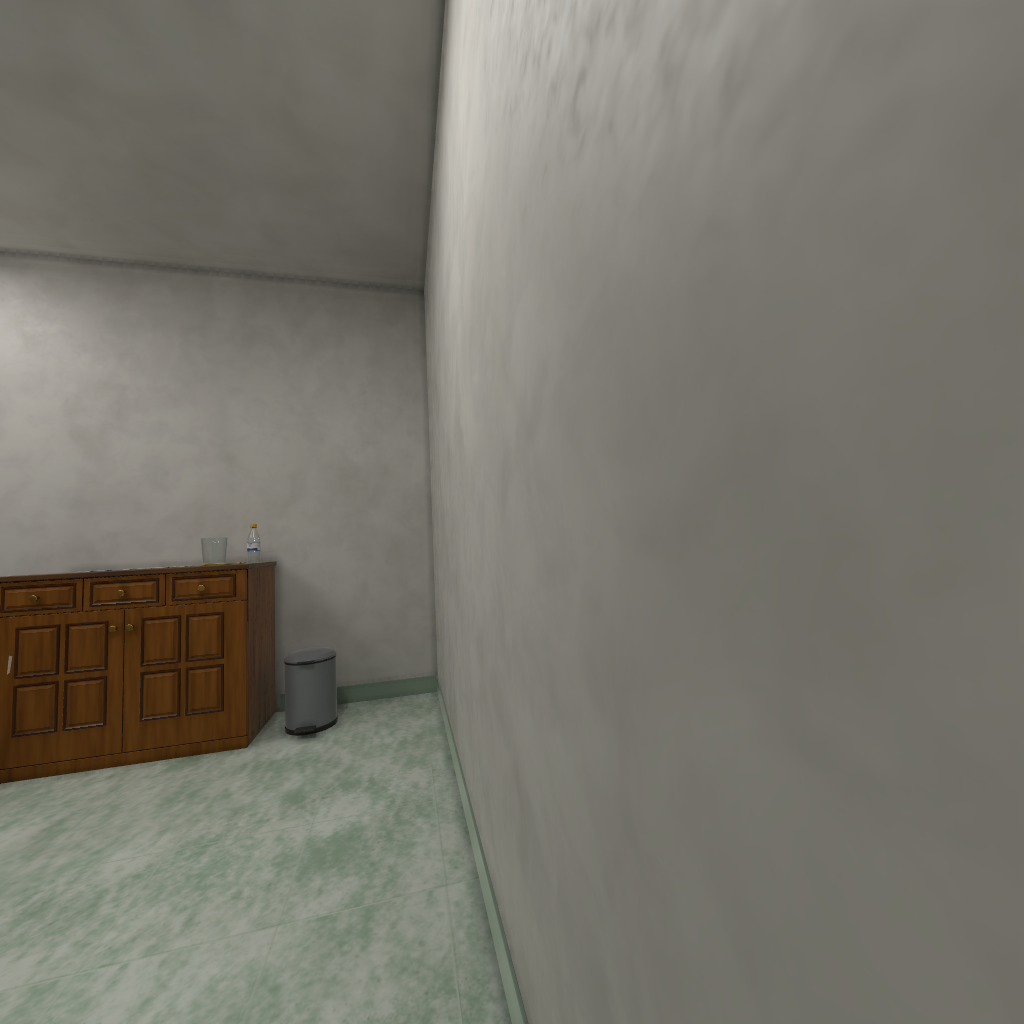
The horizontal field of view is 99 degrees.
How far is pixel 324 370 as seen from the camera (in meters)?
2.678

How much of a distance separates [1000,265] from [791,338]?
7.1 centimetres

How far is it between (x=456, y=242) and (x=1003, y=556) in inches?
56.44

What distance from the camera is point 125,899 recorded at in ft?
3.731

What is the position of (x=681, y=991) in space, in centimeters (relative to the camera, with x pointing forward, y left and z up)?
(29.3, -11.5, -32.6)

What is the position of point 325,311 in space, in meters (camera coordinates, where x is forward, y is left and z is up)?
(2.710, 1.173, 1.261)

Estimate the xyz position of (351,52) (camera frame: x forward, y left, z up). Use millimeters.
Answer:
(1486, 554, 1585)

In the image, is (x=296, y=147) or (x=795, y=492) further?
(x=296, y=147)

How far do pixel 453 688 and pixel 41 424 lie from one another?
103.52 inches

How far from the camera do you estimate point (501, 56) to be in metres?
0.692

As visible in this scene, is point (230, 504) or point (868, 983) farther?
point (230, 504)

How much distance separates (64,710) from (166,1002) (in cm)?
158.2

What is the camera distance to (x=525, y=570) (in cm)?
64.3

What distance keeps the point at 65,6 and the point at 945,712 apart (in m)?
2.518

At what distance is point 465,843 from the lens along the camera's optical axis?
4.224 feet

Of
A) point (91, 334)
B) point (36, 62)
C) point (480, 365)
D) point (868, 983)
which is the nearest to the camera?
point (868, 983)

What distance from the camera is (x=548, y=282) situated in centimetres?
50.8

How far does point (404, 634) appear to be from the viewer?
2.656 metres

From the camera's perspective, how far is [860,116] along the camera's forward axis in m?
0.164

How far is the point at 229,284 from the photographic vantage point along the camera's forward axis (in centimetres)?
258.9

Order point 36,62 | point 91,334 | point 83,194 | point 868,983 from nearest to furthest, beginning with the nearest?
point 868,983, point 36,62, point 83,194, point 91,334

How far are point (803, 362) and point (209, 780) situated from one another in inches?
92.17

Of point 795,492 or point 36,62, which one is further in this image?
point 36,62
